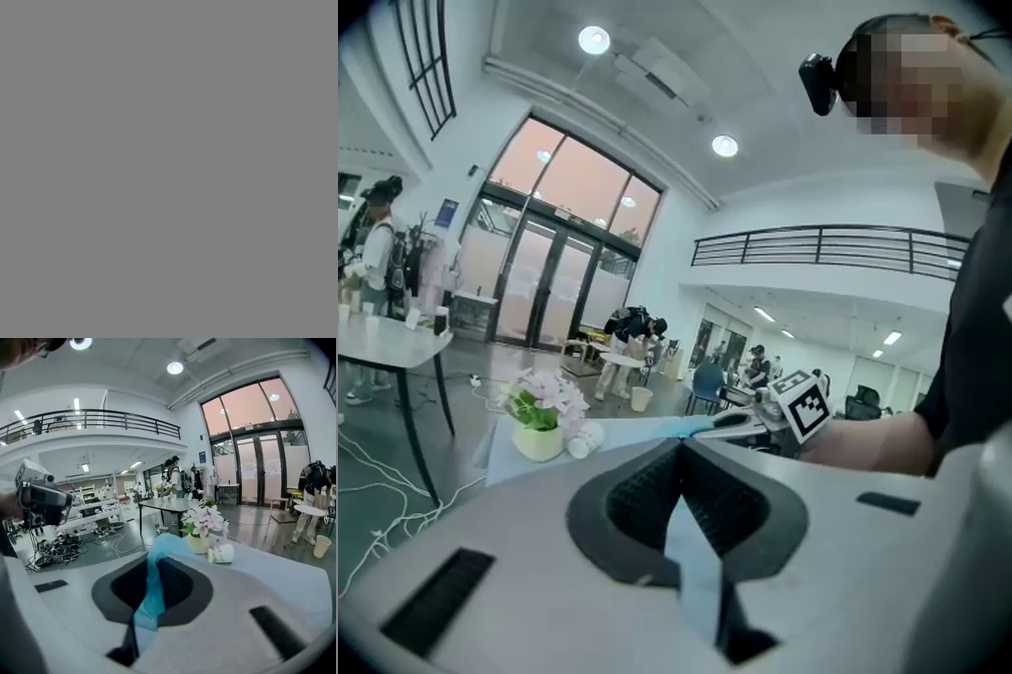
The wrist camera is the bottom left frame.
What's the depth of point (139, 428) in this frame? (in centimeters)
Around 276.5 centimeters.
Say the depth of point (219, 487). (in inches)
Around 147.1 inches.
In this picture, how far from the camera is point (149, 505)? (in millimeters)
Around 1572 millimeters.
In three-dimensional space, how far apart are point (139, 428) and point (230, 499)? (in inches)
Around 165.1 inches.
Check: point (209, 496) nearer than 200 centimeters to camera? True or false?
False.
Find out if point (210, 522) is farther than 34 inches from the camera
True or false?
False.
